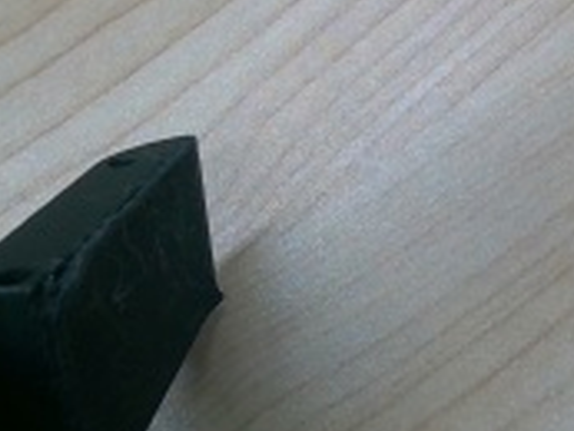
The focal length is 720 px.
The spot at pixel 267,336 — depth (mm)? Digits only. 101
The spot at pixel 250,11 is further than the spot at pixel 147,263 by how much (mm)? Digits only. 49
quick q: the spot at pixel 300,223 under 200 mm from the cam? Yes.
